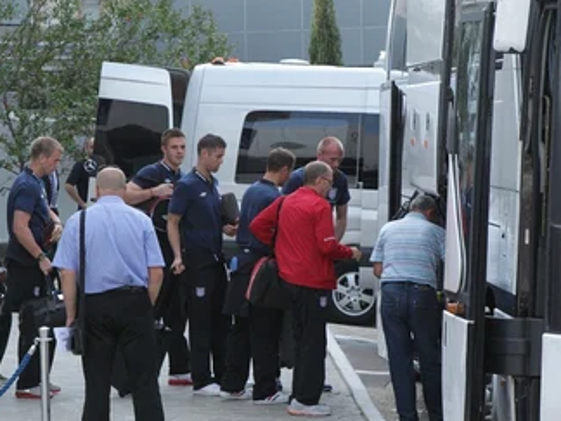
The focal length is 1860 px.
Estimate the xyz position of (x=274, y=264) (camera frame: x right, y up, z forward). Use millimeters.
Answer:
(-43, -376, 13053)

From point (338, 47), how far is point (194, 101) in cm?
3285

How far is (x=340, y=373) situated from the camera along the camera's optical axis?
15646mm

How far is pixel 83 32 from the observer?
1204 inches

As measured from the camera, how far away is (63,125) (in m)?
29.9

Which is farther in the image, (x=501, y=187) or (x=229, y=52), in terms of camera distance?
(x=229, y=52)

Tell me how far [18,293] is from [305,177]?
7.66ft

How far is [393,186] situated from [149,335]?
217 inches

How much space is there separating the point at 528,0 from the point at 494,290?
196 cm

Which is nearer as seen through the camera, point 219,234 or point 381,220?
point 219,234

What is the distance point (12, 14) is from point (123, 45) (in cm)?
192

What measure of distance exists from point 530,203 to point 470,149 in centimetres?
96

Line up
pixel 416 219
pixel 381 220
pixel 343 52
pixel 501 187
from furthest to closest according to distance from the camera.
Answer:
pixel 343 52
pixel 381 220
pixel 416 219
pixel 501 187

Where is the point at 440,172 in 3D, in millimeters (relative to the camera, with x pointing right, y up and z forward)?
(1056, 252, 12375)

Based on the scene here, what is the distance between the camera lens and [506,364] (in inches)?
377

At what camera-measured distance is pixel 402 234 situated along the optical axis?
41.3ft

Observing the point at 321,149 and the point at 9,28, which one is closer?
the point at 321,149

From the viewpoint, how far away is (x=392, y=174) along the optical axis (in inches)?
624

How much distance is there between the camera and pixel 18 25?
31.2 meters

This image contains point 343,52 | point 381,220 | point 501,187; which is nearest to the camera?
point 501,187

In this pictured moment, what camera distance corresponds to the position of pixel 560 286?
9.36 metres

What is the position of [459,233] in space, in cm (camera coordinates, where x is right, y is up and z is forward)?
(101, -13, 1061)

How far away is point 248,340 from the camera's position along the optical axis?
46.2 ft
